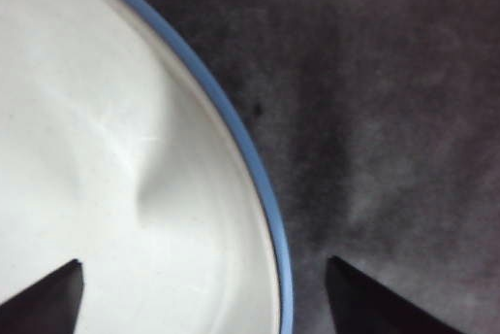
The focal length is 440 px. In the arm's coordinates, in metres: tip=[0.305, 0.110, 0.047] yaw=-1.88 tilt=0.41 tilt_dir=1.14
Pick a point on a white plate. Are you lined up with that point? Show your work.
White plate: at (32, 180)
Going straight down, the gripper lands at: (223, 251)
Offset right in the picture: about -0.073 m
Offset up in the picture: about 0.012 m
Picture right, in the arm's axes = (cos(yaw), sin(yaw)) = (cos(-1.88), sin(-1.88)) = (-0.304, -0.953)
Picture up, in the arm's axes = (-sin(yaw), cos(yaw)) = (0.953, -0.304)
Move = offset right * picture right + offset up * picture up = -0.073 * (-0.304, -0.953) + 0.012 * (0.953, -0.304) = (0.034, 0.066) m
Target = tip + move = (0.305, 0.110) + (0.034, 0.066) = (0.339, 0.176) m
Distance to move = sqrt(0.034^2 + 0.066^2) = 0.074 m
Lined up (within 0.02 m)? 0.074 >= 0.02, so no
